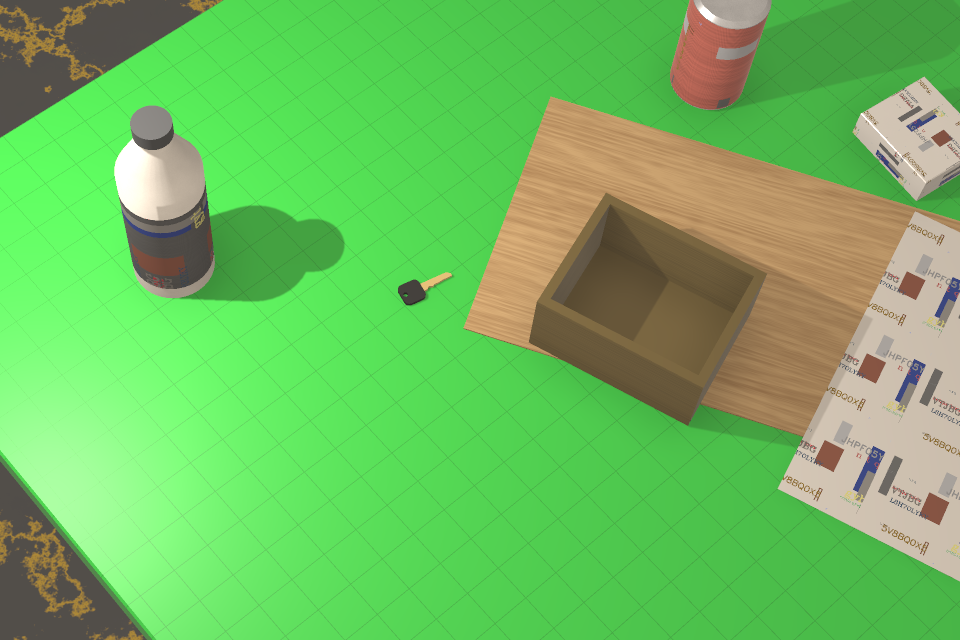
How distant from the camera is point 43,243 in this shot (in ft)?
4.682

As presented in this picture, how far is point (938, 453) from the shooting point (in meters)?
1.390

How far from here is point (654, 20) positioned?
1.582m

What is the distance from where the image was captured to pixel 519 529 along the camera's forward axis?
1.336 metres

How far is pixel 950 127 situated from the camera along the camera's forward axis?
4.956ft

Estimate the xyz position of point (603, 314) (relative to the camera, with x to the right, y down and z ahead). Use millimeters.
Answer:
(101, -4, 1427)

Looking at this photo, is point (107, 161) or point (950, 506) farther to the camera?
point (107, 161)

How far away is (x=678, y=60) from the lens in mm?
1511

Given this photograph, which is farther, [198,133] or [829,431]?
[198,133]

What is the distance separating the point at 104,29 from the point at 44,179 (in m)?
1.248

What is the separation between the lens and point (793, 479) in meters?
1.370

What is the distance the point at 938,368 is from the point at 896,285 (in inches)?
3.19

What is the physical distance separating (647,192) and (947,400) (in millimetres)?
302

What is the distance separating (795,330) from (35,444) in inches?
24.11

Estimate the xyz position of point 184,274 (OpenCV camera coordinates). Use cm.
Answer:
(-23.3, -3.6, 138.3)

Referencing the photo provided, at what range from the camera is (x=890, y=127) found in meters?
1.506
